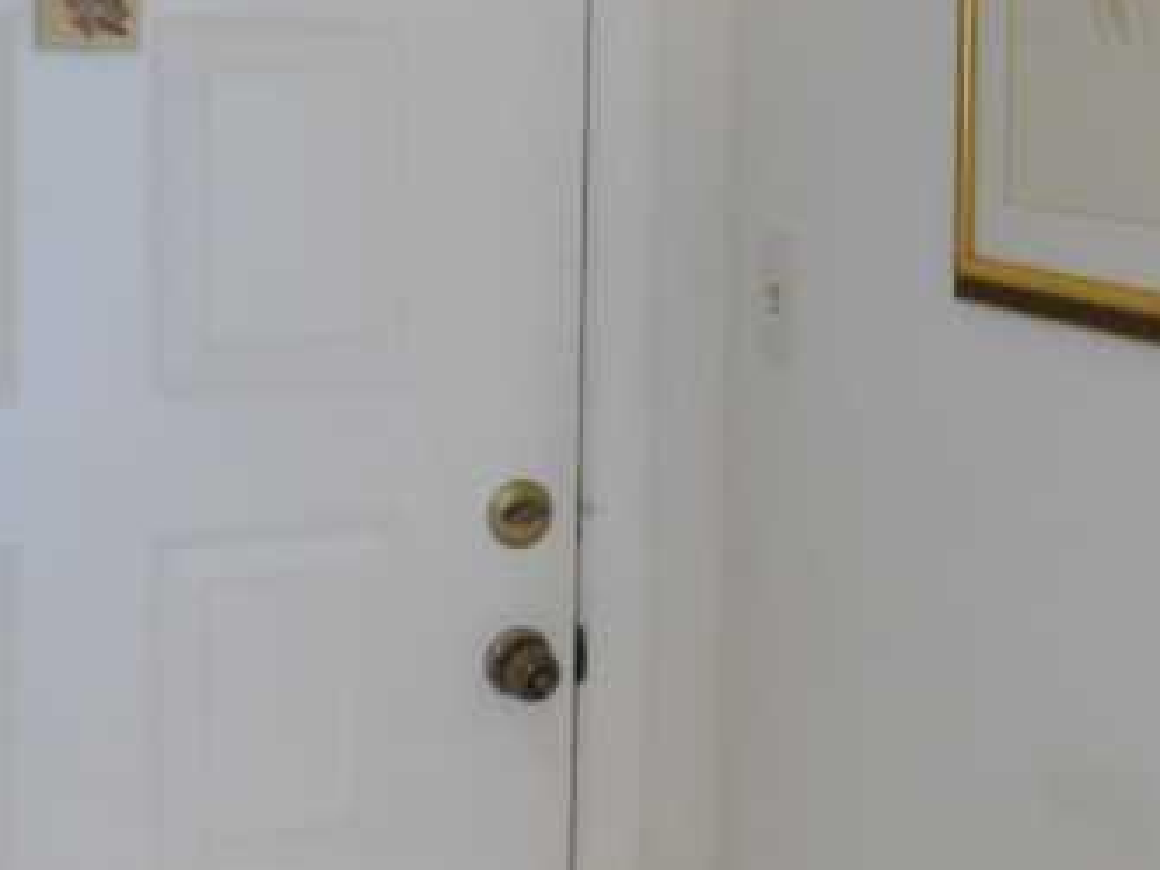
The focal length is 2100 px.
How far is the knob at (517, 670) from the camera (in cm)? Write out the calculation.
Edge pixels: (481, 666), (564, 666)
Physical span ≈ 7.6 cm
Span in pixels = 564 − 481 = 83 px
Depth = focal length × physical span ÷ span in pixels = 2100 × 7.6 ÷ 83 = 192.3 cm
